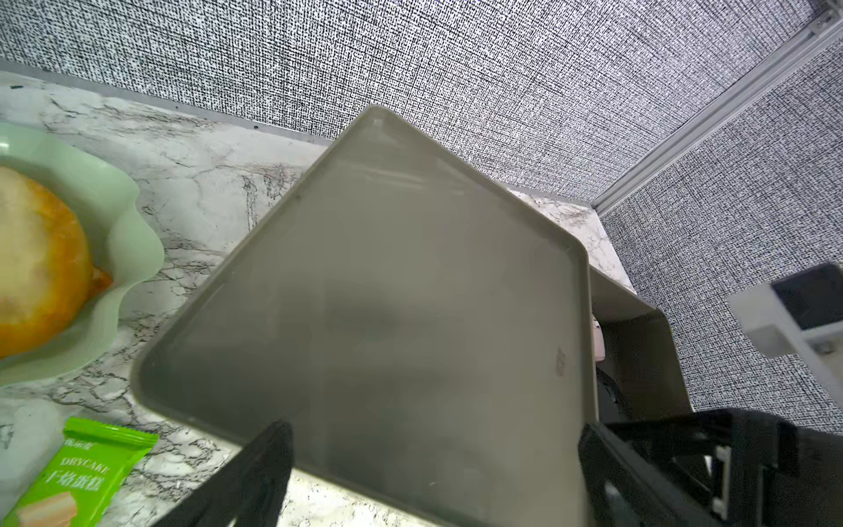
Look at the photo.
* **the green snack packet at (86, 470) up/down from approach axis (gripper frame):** 12.0 centimeters down.
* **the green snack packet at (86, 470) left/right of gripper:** Left.
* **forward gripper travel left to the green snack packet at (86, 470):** 5.8 centimeters.
